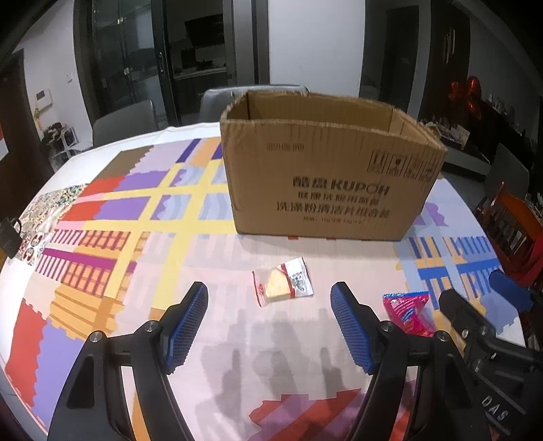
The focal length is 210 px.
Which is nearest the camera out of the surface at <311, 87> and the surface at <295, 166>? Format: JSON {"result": "surface at <295, 166>"}
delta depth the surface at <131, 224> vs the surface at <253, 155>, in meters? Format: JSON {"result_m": 0.112}
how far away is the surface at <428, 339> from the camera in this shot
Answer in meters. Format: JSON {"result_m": 0.061}
